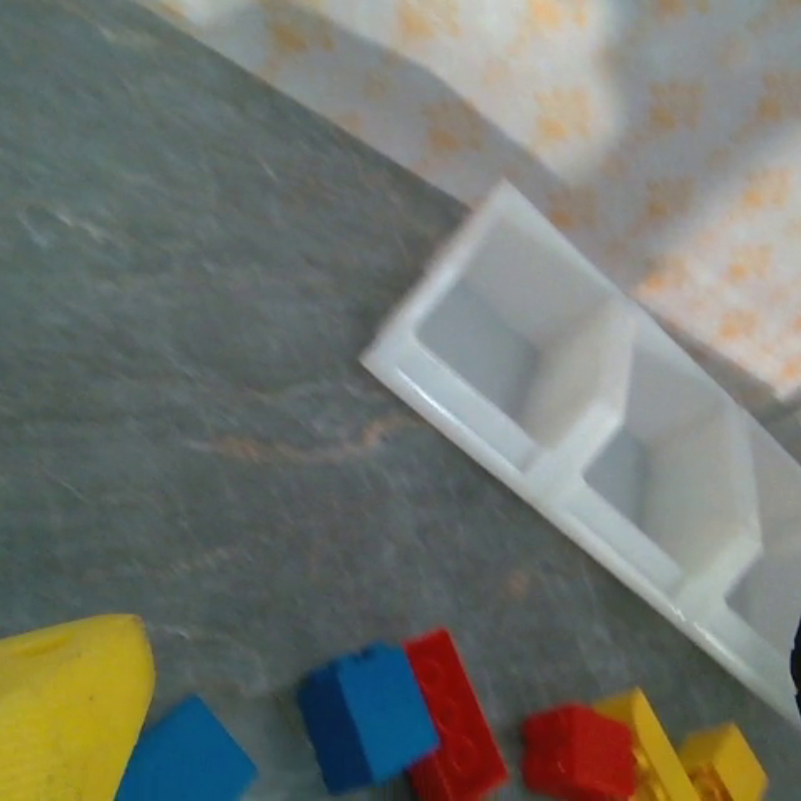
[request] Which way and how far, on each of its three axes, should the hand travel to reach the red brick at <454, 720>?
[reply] 0.5 centimetres to the left, 16.0 centimetres down, 11.3 centimetres forward
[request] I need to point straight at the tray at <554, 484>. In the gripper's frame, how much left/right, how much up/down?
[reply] 4.8 centimetres to the right, 12.5 centimetres down
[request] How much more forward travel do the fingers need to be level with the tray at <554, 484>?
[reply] 23.6 centimetres
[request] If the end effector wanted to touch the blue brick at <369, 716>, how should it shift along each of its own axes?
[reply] 3.4 centimetres to the left, 12.8 centimetres down, 8.9 centimetres forward
